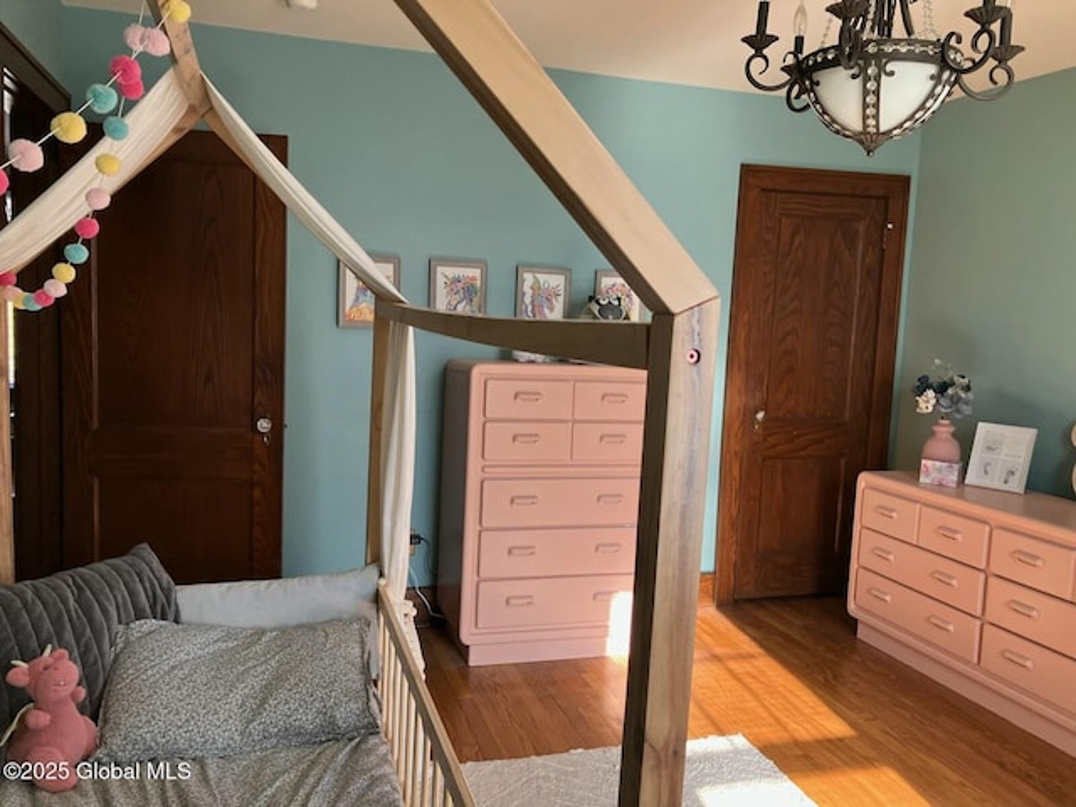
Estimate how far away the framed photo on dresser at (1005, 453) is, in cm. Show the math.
Endpoints: (1007, 424), (994, 489)
Real size: about 27.6 cm
Size in the image = sqrt((1007 - 994)^2 + (489 - 424)^2) = 66 px
Focal length: about 890 px
Distance = focal length * real size / size in the image = 890 * 27.6 / 66 = 372.2 cm
